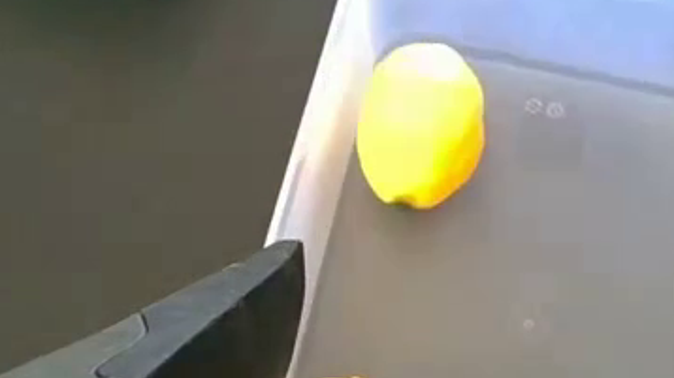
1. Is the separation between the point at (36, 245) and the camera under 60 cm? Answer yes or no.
yes
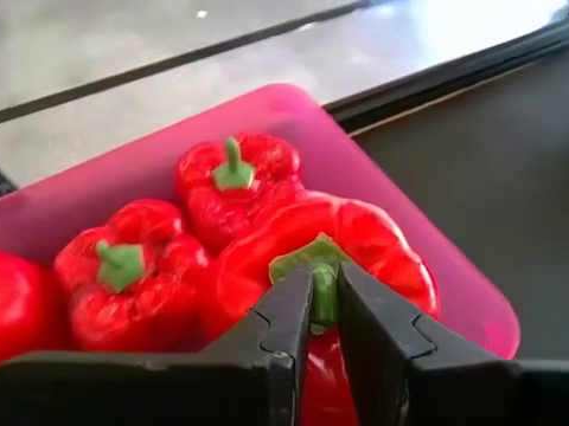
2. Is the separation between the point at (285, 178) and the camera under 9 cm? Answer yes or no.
no
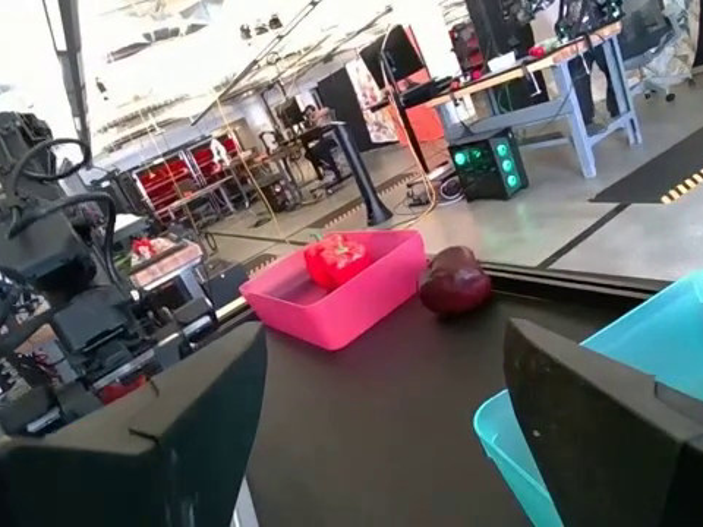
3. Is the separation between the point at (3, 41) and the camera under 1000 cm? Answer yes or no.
yes
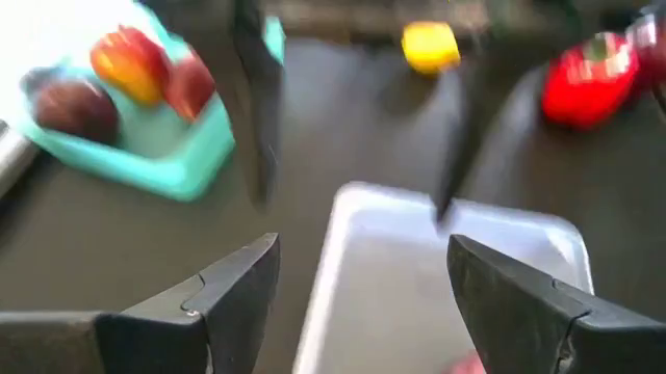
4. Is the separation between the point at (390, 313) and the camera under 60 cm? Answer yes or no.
yes
